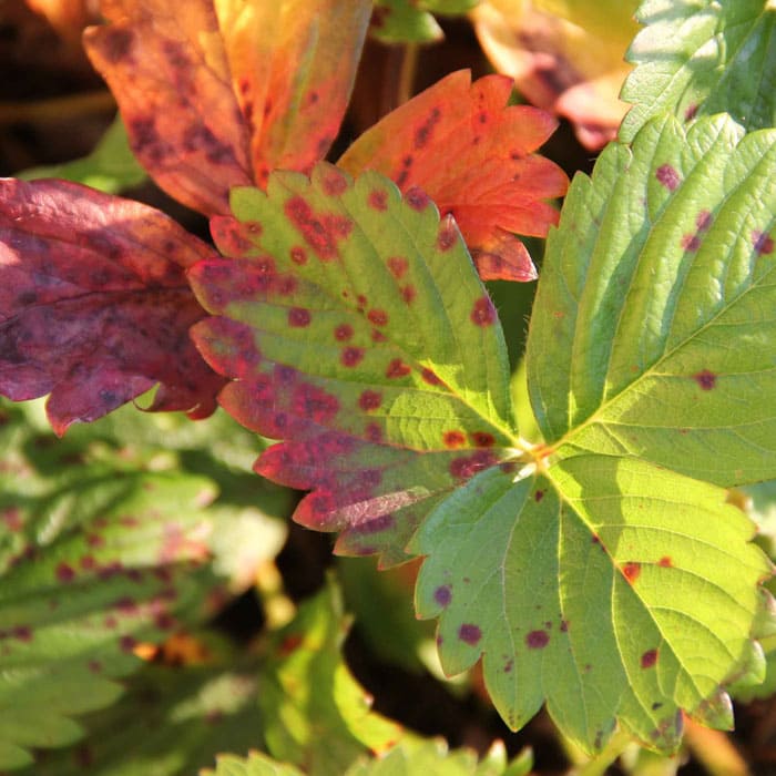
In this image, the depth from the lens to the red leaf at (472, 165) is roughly 25 centimetres.
